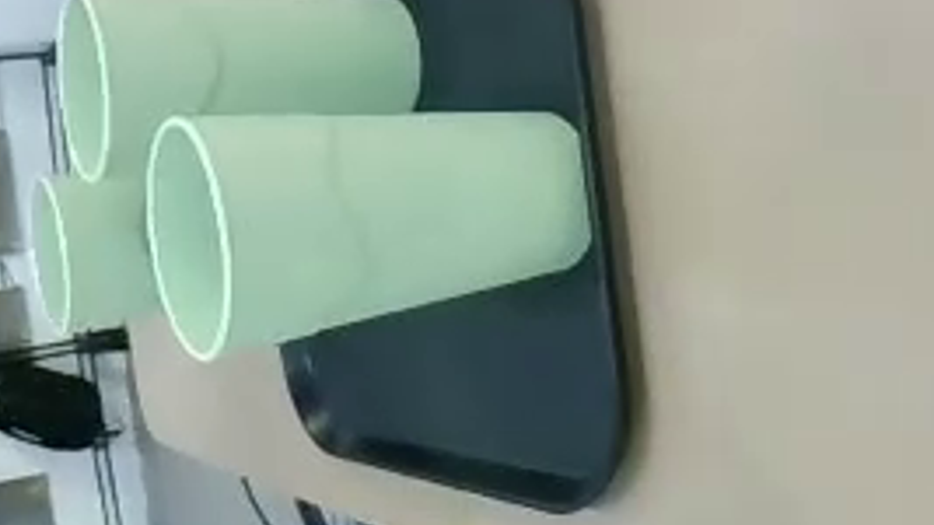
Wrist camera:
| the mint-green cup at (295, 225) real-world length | 0.17 meters. |
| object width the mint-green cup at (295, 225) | 0.07 meters. |
